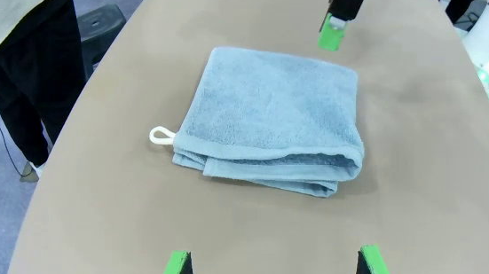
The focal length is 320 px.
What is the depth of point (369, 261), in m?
0.118
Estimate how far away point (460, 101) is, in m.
0.417
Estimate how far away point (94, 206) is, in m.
0.284
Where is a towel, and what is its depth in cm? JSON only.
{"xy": [270, 121], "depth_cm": 35.7}
